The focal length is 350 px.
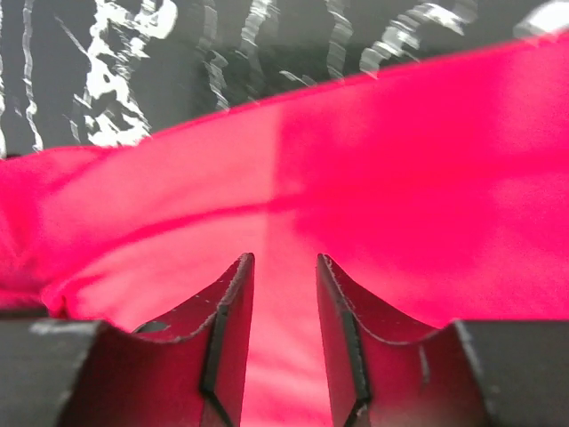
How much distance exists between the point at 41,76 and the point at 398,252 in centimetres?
23.9

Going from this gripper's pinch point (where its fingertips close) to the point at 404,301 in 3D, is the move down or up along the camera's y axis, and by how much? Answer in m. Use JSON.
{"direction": "down", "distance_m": 0.020}

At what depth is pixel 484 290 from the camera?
151 mm

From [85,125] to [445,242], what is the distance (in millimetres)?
215

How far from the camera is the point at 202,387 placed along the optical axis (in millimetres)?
62

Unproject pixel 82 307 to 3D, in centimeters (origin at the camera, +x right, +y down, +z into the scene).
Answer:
(-13.6, 6.0, 22.8)

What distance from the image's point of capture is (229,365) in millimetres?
88

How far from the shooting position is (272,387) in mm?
204

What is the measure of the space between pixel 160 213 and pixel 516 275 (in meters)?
0.178

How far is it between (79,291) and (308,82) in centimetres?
19.6

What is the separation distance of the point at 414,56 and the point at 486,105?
1.47 inches

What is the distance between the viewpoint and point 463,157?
0.145 m

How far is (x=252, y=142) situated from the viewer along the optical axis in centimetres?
17.2

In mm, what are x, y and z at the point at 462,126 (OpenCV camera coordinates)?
(73, -38, 144)

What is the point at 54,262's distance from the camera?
230 millimetres

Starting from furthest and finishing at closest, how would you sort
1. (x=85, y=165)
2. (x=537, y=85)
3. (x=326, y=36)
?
(x=85, y=165) → (x=326, y=36) → (x=537, y=85)

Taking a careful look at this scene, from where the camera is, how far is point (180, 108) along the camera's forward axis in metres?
0.192

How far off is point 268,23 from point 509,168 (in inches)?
5.05

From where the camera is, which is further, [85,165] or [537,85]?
[85,165]

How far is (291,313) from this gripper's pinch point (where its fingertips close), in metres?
0.047

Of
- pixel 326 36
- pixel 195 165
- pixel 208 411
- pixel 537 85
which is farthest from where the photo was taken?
pixel 195 165

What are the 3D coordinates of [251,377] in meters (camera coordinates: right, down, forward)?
(-0.022, 0.095, 0.205)

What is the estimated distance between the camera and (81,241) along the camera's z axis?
22.0cm

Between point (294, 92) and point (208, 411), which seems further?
point (294, 92)

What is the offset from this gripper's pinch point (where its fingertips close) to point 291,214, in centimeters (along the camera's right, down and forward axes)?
(0.3, -2.1, 1.8)

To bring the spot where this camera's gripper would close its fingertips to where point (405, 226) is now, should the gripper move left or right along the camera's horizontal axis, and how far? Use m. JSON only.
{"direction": "right", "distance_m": 0.053}

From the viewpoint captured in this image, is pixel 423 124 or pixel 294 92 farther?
pixel 294 92
